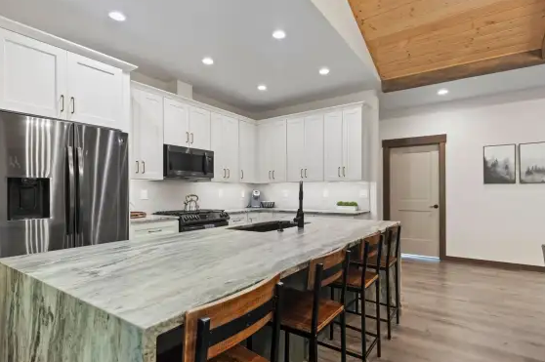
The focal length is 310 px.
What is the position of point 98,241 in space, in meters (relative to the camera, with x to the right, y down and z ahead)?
(-1.61, 0.57, 2.91)

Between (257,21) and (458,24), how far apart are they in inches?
102

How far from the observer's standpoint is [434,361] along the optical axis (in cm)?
216

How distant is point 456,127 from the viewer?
528 cm

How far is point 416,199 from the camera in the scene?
18.7 feet

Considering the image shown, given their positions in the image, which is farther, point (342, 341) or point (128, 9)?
point (128, 9)

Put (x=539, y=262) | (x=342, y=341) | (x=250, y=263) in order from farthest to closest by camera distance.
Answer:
(x=539, y=262) → (x=342, y=341) → (x=250, y=263)

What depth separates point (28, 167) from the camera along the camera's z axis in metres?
2.52

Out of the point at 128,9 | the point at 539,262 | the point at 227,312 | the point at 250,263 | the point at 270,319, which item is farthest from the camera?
the point at 539,262

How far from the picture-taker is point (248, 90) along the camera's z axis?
5.02 m

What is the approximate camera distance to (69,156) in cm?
274

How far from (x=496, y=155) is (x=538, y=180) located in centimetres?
68

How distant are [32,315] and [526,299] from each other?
4493 millimetres

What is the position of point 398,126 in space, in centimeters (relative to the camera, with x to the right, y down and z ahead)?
(244, -106, 588)

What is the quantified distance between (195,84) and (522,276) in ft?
18.4

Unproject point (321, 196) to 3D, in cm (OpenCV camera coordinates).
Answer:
(89, 29, 547)

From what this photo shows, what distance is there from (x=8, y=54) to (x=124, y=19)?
38.4 inches

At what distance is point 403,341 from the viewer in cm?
246

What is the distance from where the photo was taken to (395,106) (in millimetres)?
5732

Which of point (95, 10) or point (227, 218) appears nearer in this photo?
point (95, 10)

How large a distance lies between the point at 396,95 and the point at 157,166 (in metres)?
3.87

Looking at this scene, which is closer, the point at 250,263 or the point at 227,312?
the point at 227,312

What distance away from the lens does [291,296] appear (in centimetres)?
182
